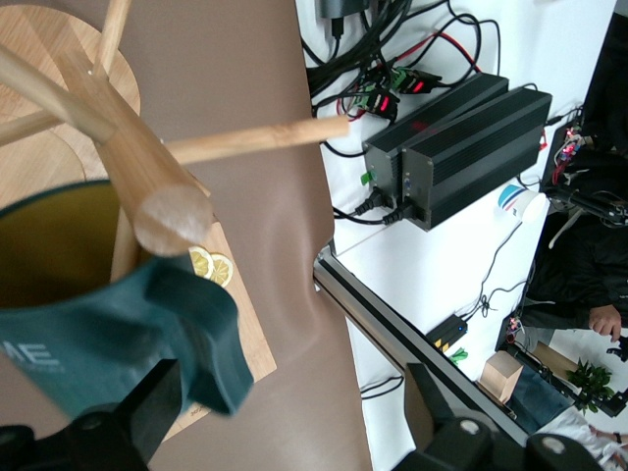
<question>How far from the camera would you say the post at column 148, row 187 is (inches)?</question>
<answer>About 4.5in.</answer>
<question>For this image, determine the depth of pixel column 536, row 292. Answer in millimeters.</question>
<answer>The camera is 1730mm from pixel column 536, row 292.</answer>
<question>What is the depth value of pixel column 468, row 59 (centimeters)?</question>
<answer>58.5cm or so.</answer>
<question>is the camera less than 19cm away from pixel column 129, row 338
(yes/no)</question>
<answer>yes</answer>
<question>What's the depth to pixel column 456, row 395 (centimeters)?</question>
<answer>Its depth is about 40.8cm.</answer>
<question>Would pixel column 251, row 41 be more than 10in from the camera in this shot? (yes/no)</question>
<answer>yes</answer>
